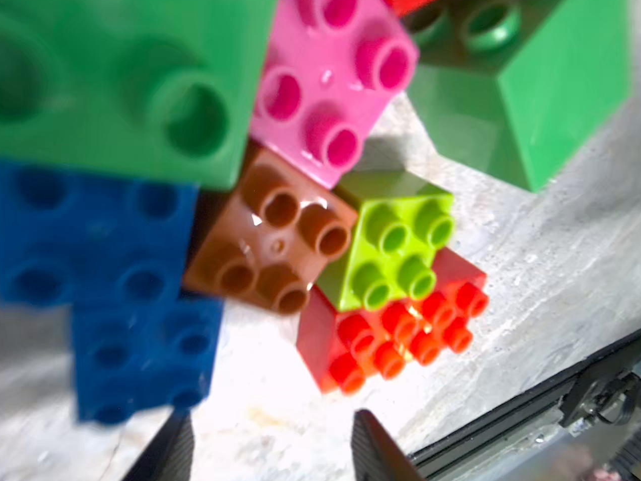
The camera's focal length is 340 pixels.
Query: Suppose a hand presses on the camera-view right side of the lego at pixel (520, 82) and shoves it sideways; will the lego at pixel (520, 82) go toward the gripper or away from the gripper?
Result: toward the gripper
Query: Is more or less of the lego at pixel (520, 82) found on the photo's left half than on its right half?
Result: less
